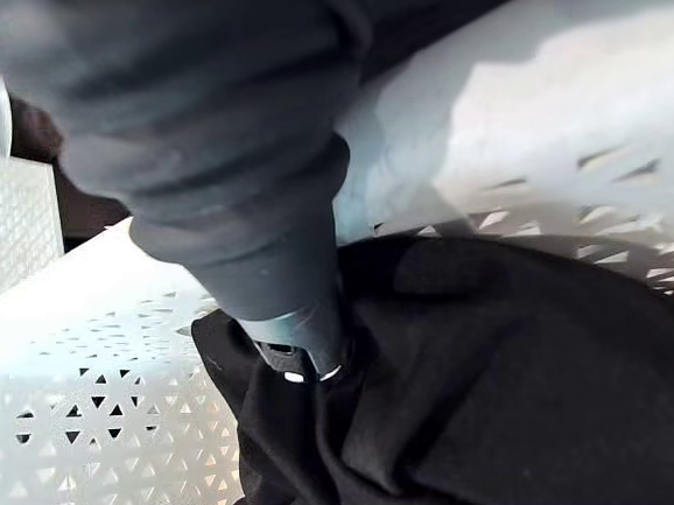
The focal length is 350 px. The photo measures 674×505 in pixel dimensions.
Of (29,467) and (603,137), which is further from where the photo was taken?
(29,467)

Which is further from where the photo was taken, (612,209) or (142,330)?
(142,330)

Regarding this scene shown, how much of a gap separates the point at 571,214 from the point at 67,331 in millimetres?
172

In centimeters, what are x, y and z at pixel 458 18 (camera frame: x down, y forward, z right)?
(-3.5, 5.4, 1.8)

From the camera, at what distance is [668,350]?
69 mm

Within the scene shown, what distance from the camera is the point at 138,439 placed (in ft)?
0.569

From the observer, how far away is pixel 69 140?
0.048 m

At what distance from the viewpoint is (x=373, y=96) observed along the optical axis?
0.208 feet

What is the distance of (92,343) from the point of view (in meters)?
0.145

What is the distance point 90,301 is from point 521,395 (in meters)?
0.122

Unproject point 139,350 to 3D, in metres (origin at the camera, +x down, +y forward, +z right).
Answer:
(0.045, 0.160, -0.091)

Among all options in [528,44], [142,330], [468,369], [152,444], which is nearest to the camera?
[528,44]

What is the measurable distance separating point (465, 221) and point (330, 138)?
3.6 cm

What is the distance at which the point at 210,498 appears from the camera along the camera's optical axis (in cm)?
18.8

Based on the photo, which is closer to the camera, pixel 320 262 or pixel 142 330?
pixel 320 262

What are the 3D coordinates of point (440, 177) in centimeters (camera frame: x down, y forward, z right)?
(-1.4, 6.5, 1.9)

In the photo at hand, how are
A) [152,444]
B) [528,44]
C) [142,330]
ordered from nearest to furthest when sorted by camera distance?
[528,44] → [142,330] → [152,444]

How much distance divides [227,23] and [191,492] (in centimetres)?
22.1

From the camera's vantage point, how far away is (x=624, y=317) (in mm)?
74

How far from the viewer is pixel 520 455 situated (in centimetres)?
6.7

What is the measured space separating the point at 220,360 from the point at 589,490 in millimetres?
105

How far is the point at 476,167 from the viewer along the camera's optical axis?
61 mm
